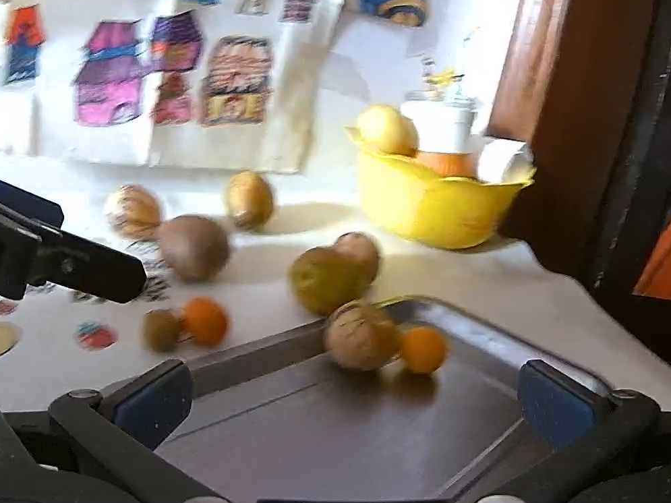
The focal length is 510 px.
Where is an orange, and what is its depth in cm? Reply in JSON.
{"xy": [421, 342], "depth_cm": 32.5}
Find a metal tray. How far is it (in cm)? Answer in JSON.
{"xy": [279, 425], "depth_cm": 26.9}
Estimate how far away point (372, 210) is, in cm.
55.4
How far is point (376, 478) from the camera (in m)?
0.24
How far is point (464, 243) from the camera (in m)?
0.53
